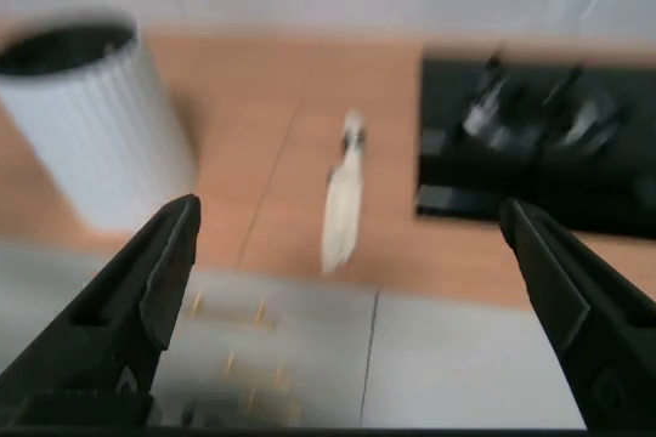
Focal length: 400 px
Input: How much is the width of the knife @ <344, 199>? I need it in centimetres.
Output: 4.4 cm.
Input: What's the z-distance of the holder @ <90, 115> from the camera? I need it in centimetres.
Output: 34.7 cm.
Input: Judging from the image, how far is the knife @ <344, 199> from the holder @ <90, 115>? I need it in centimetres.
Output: 27.8 cm.
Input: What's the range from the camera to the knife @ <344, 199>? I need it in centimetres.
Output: 48.8 cm.
